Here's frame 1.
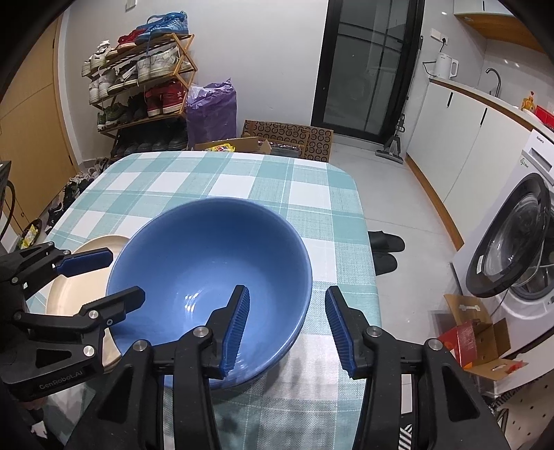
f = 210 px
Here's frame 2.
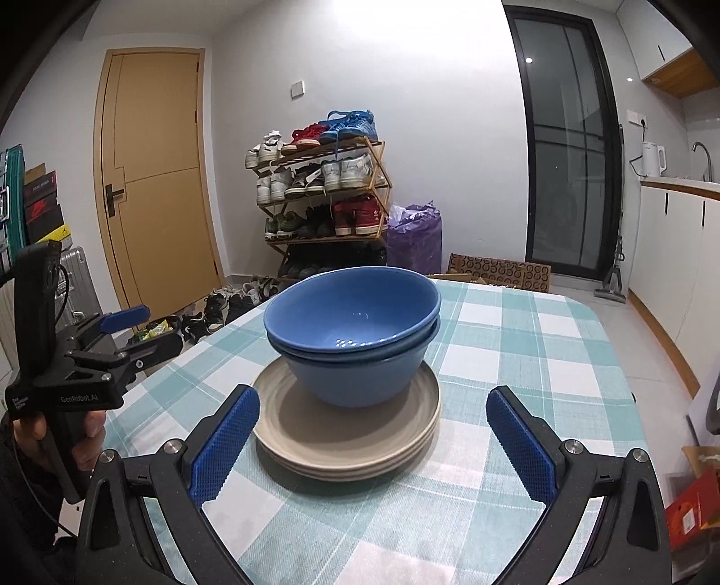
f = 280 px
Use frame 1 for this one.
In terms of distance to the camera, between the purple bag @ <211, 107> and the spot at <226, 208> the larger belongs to the purple bag @ <211, 107>.
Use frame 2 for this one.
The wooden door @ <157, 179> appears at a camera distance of 133.9cm.
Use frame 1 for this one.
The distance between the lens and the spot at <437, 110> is 107.7cm.
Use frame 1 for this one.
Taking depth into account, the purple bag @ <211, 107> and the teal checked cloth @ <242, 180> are 60.2cm apart.
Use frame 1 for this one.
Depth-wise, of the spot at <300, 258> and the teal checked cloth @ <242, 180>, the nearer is the spot at <300, 258>.
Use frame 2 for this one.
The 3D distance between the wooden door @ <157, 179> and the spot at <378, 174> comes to 159.6cm.
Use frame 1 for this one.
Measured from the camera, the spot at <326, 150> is 109.0cm away.
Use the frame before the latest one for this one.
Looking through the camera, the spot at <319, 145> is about 107.6cm away.
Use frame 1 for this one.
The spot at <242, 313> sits 10.3cm from the camera.
